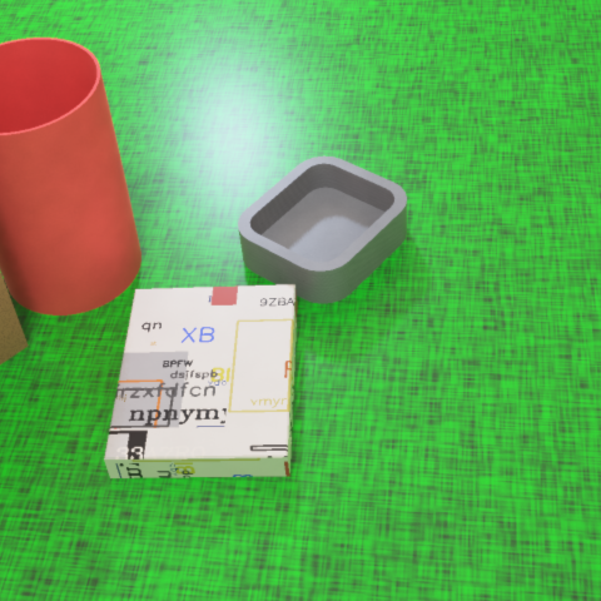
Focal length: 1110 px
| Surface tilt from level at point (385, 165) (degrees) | 0 |
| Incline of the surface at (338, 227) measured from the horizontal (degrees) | 0 |
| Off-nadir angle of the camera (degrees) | 44 |
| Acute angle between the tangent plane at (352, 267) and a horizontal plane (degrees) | 89 |
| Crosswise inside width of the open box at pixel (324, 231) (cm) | 6.0 |
